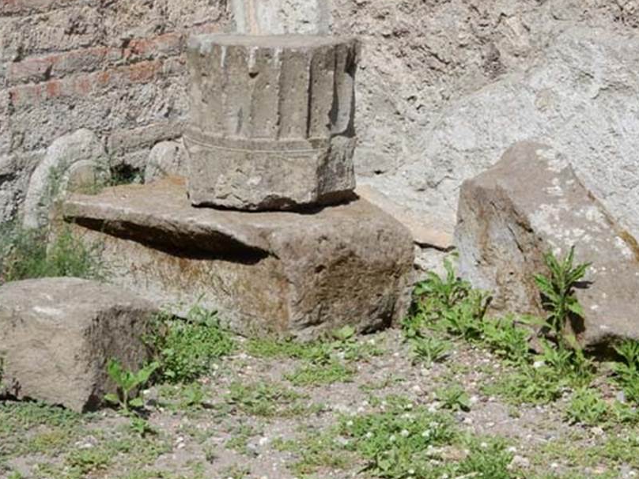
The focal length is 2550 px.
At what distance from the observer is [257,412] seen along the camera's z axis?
883 centimetres

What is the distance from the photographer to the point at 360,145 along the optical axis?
455 inches

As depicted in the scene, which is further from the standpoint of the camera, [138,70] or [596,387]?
[138,70]

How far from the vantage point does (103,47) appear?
36.5 ft

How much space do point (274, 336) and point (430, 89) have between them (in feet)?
5.75

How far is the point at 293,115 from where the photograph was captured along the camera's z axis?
999 centimetres

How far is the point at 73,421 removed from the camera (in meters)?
8.48

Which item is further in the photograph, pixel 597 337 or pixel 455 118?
pixel 455 118

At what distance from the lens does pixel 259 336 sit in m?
9.88

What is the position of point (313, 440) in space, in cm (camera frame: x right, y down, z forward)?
(-2, 66, 841)

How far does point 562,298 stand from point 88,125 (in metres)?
2.76

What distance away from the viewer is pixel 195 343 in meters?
9.69

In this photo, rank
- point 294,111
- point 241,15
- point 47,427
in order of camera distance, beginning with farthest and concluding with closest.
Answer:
point 241,15, point 294,111, point 47,427

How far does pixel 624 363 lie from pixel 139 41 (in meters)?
3.15

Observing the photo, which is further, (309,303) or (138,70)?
(138,70)

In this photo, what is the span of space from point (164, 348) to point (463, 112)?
2152mm

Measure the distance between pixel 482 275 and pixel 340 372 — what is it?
0.98 m

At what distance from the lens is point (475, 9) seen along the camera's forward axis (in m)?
10.8

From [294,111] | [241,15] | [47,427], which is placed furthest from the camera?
[241,15]

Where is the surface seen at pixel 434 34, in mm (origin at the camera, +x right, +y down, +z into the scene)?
(496, -884, 10991)

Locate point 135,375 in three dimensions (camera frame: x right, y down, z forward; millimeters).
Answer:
(-637, 473, 8836)

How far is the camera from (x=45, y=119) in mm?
10850

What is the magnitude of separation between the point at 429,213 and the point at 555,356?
199 cm
